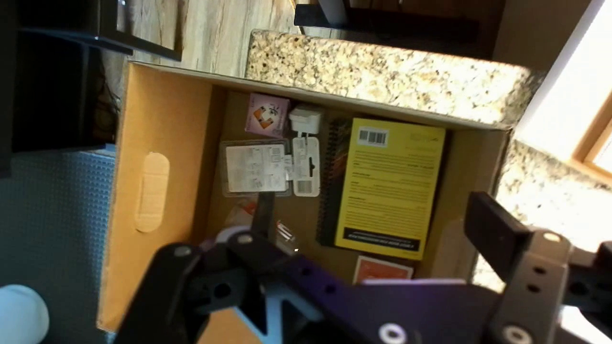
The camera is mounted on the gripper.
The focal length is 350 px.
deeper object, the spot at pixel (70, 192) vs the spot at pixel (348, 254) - The spot at pixel (70, 192)
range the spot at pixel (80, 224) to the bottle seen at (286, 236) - 158 centimetres
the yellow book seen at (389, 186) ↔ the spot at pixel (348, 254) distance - 14 centimetres
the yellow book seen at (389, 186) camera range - 55 centimetres
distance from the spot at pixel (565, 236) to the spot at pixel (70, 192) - 194 centimetres
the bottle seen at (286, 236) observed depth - 58 centimetres
